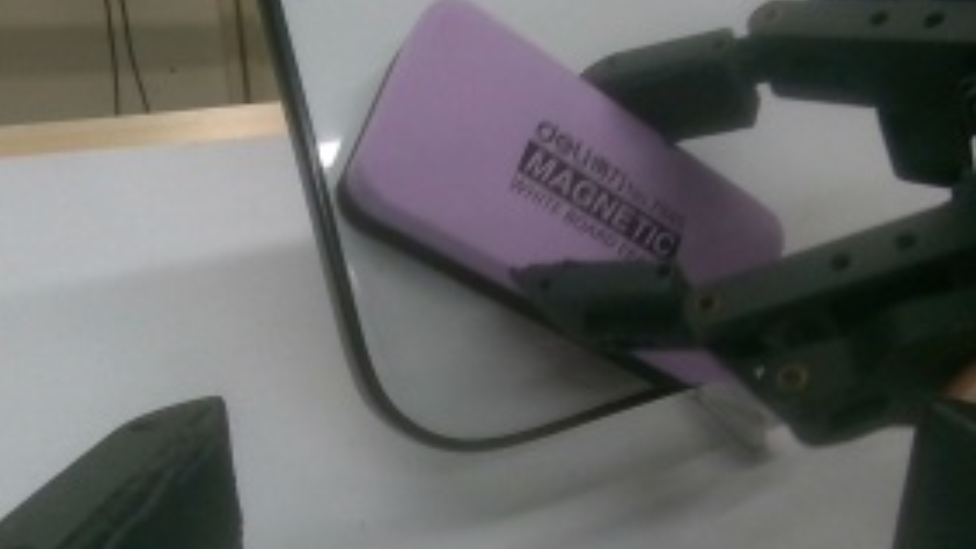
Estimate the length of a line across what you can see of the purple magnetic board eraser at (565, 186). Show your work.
Real span ~ 5.4 cm
Edges: (500, 288), (617, 107)
Apparent span = sqrt((617 - 500)**2 + (288 - 107)**2) = 216 px
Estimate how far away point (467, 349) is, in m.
0.193
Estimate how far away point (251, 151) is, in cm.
36.4
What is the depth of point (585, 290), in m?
0.156
